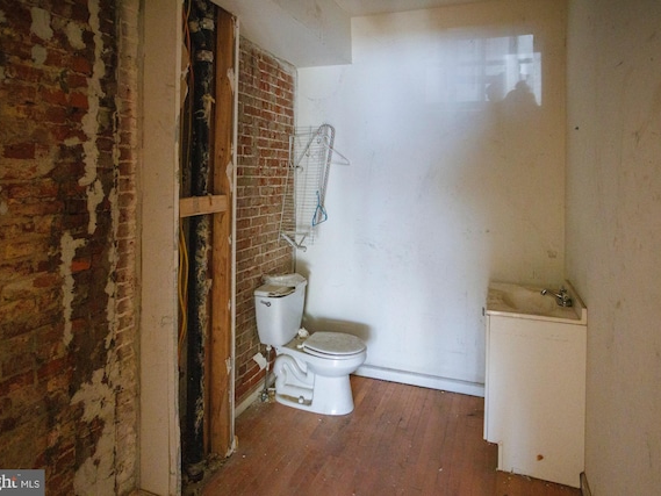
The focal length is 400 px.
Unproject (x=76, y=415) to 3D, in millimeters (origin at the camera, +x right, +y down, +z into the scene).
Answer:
(-984, 647, 1551)

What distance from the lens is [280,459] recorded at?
7.18 ft

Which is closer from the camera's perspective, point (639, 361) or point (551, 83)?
point (639, 361)

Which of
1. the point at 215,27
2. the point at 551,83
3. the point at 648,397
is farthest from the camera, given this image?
the point at 551,83

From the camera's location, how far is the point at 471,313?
9.38 ft

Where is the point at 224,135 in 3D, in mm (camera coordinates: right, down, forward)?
(-551, -588, 2080)

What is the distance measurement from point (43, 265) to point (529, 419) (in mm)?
2327

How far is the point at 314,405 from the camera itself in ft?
8.73

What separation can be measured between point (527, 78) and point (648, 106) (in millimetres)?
1596

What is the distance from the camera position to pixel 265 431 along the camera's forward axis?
2.45 meters

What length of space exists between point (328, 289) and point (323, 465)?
138cm

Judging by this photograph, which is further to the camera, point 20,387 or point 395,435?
point 395,435

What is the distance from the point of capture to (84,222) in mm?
1556

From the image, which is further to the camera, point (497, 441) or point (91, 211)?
point (497, 441)

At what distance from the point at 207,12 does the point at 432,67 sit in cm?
159

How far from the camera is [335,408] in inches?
104

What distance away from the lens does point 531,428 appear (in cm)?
208

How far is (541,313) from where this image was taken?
2.11m

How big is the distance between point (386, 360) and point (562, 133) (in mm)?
2026

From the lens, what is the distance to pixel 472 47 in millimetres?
2716

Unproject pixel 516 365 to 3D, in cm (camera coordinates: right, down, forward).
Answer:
(99, 62, 209)

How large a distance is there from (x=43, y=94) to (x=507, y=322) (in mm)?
2258

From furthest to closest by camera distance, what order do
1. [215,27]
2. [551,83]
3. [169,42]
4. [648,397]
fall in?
1. [551,83]
2. [215,27]
3. [169,42]
4. [648,397]
